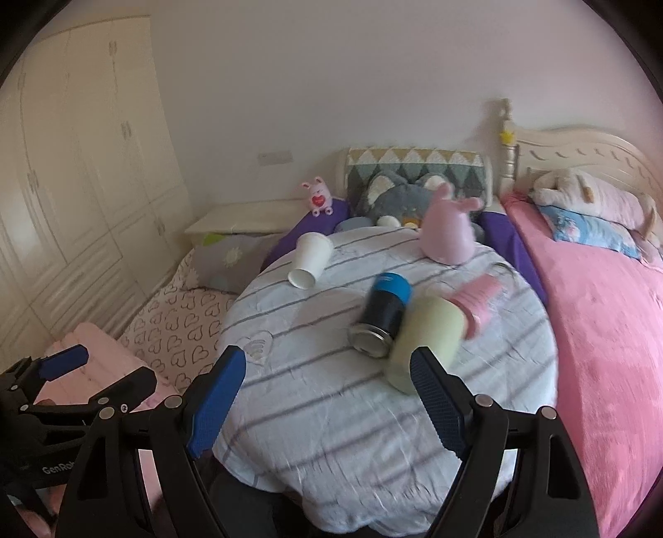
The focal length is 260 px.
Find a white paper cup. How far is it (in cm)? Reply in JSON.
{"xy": [314, 249], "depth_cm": 45.9}
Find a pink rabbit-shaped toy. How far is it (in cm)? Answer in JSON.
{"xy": [445, 236], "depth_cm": 42.6}
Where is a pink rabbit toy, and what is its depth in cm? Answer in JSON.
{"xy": [321, 200], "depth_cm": 104.3}
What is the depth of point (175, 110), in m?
1.378
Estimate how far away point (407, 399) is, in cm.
26.9
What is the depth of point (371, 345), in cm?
31.0
